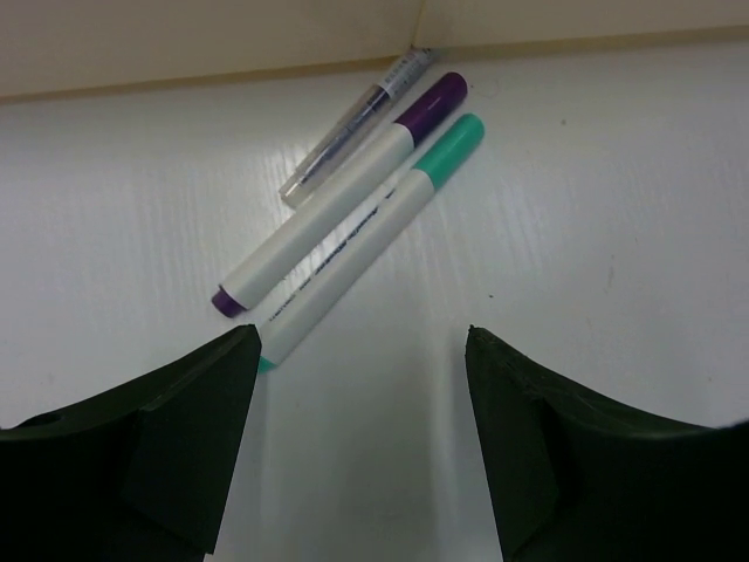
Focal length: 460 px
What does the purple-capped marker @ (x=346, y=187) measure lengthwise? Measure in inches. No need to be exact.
Approximately 5 in.
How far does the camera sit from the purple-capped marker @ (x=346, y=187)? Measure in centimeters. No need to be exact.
Roughly 17 cm from the viewpoint.
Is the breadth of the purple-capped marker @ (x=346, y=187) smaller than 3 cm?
Yes
